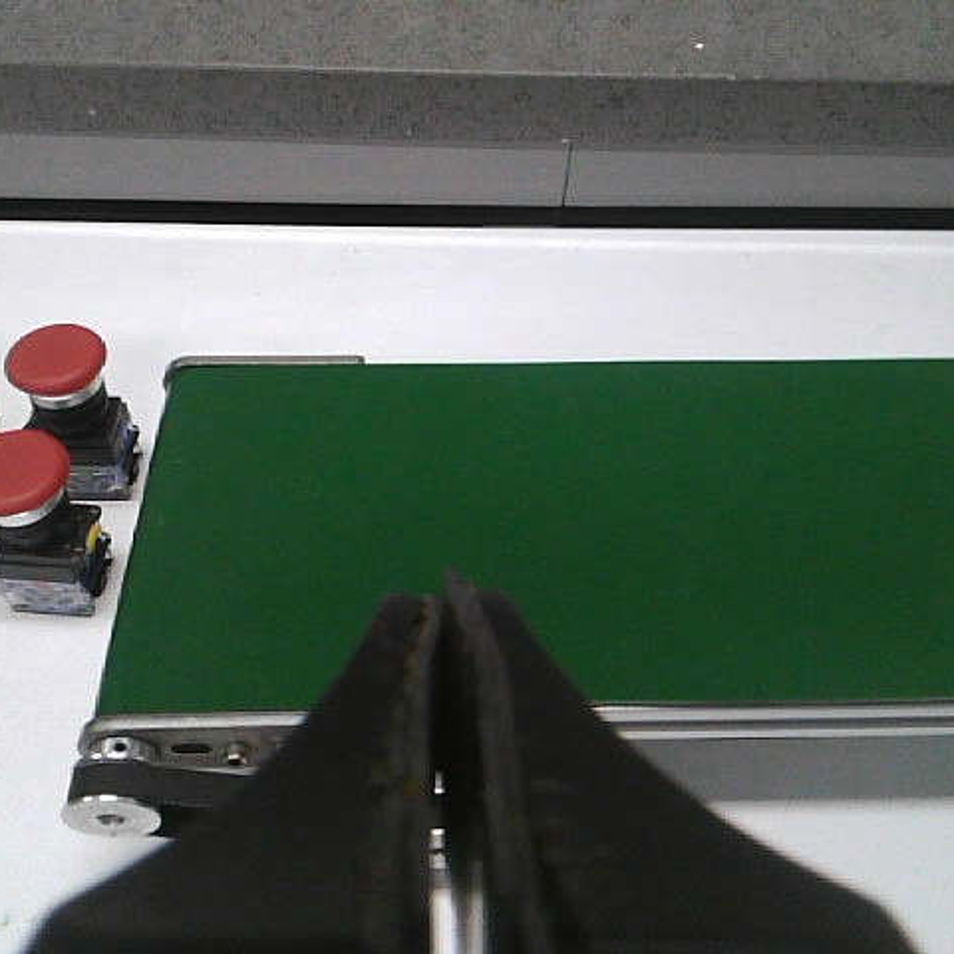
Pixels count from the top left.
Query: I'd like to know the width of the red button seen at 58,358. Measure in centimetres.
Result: 3.7 cm
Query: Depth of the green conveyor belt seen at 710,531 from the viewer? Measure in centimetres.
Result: 33.7 cm
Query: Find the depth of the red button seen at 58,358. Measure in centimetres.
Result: 38.1 cm
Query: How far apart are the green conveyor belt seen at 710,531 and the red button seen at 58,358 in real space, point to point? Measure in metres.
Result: 0.254 m
